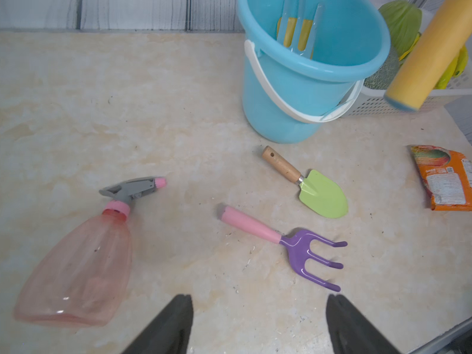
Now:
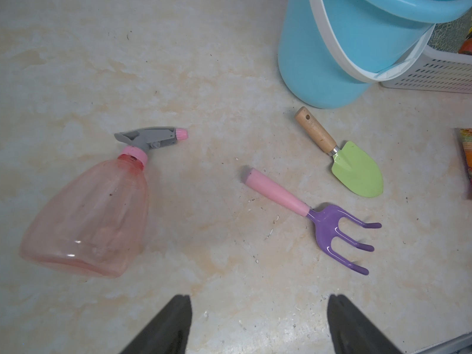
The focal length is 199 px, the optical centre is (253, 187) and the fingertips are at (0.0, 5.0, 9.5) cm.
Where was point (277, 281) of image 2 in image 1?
[257, 308]
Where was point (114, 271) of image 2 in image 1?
[101, 321]
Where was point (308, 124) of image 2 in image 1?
[274, 160]
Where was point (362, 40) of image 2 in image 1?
[302, 95]
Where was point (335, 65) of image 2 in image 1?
[286, 114]
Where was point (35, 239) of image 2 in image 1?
[27, 301]
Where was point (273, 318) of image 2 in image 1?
[256, 345]
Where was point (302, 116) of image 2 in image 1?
[268, 154]
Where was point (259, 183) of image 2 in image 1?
[233, 218]
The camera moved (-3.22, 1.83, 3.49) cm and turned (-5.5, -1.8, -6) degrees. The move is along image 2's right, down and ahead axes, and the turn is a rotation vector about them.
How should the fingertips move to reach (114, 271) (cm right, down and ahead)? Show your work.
In image 1: (101, 321)
Lens distortion: small
Without the rotation = (101, 321) rotated by (5.5, 1.8, 6) degrees = (107, 278)
Disparity in x = 107 - 114 = -7 px, too small to triangulate
Estimated depth: about 18.7 cm
Right of the camera: about -13.1 cm
Down from the camera: about 7.5 cm
Offset = (right, down, depth) - fingertips = (-13.1, 7.5, 18.7) - (0.0, 5.0, 9.5) = (-13.1, 2.5, 9.2) cm
Would closing now pinch that exact spot? no
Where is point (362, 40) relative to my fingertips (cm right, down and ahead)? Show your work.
In image 1: (302, 95)
Lens distortion: small
Without the rotation = (302, 95) rotated by (5.5, 1.8, 6) degrees = (322, 76)
Disparity in x = 322 - 362 = -40 px
Pixels from centre = 322 - 253 = 69 px
Depth = (focal length * move right - pixels from centre * move ahead) / disparity = (199 * (-3.22) - 69 * 3.49) / (-40) = (-640.78 - 240.81) / (-40) = -881.59 / (-40) = 22.0 cm
Right of the camera: about 12.0 cm
Down from the camera: about -15.3 cm
Offset = (right, down, depth) - fingertips = (12.0, -15.3, 22.0) - (0.0, 5.0, 9.5) = (12.0, -20.3, 12.5) cm
Would closing now pinch that exact spot? no
